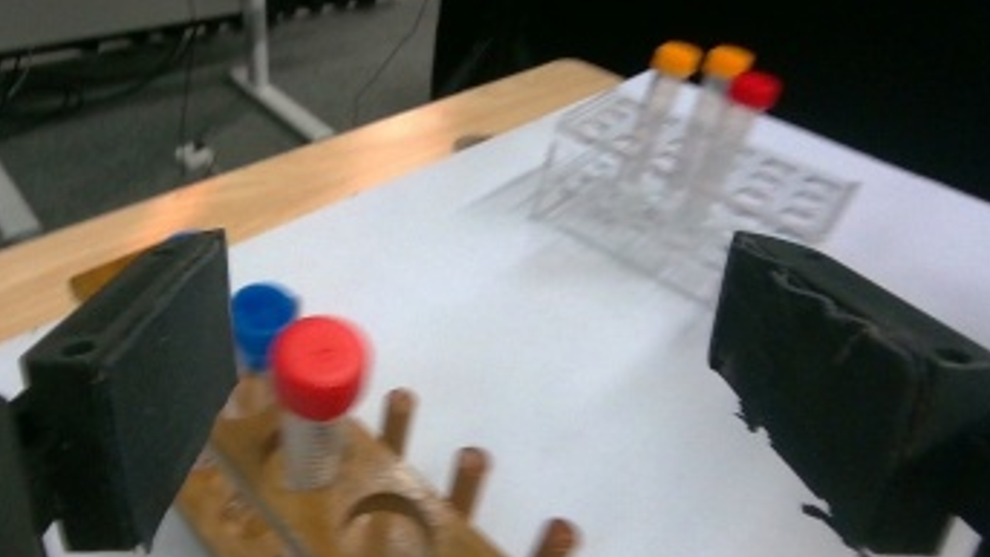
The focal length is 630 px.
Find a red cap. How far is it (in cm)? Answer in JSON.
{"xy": [318, 347], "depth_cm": 13.4}
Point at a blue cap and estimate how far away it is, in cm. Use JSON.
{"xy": [264, 304], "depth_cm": 15.8}
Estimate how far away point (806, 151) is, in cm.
53.4
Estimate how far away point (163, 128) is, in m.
1.677
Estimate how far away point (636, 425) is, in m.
0.291
